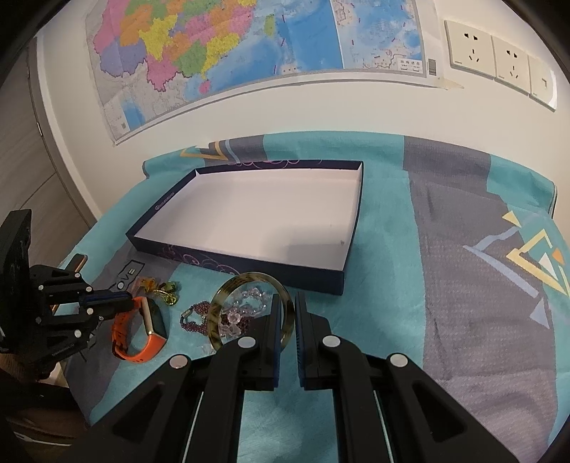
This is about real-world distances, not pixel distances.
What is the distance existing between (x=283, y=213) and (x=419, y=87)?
29.9cm

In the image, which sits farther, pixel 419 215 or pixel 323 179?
pixel 323 179

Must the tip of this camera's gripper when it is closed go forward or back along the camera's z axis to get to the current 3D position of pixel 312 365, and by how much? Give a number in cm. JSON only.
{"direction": "back", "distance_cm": 5.9}

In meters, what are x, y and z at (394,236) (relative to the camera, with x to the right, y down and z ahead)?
(0.109, -0.010, 0.203)

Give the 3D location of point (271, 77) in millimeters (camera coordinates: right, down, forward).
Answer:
(-27, -298, 300)

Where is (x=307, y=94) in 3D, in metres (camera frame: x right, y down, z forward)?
(0.036, -0.261, 0.307)

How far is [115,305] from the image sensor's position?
0.155 metres

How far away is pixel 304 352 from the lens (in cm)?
7.6

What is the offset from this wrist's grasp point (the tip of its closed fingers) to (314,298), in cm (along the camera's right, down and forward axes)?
(2.2, 0.6, 4.5)

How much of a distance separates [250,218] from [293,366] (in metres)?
0.182

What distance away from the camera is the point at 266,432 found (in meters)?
0.104

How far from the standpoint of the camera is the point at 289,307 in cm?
12.4

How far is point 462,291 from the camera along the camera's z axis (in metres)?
0.141

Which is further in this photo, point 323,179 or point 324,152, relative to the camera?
point 324,152

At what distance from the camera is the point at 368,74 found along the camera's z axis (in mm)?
245

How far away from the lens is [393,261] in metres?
0.183

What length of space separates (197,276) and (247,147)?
0.296 metres

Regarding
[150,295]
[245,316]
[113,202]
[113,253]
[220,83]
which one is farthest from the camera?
[113,202]

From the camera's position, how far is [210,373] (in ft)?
0.200

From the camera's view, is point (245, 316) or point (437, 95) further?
point (437, 95)

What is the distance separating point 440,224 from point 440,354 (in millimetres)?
146

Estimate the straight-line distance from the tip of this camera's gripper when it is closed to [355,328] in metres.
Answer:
0.059

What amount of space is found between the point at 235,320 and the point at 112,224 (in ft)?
1.368

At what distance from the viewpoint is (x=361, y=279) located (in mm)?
177

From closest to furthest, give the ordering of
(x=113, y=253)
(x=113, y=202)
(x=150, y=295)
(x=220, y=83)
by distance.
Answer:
(x=150, y=295) → (x=113, y=253) → (x=220, y=83) → (x=113, y=202)

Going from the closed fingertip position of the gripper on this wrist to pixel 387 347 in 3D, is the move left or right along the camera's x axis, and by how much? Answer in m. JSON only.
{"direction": "right", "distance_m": 0.071}

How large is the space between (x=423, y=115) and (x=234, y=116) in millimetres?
354
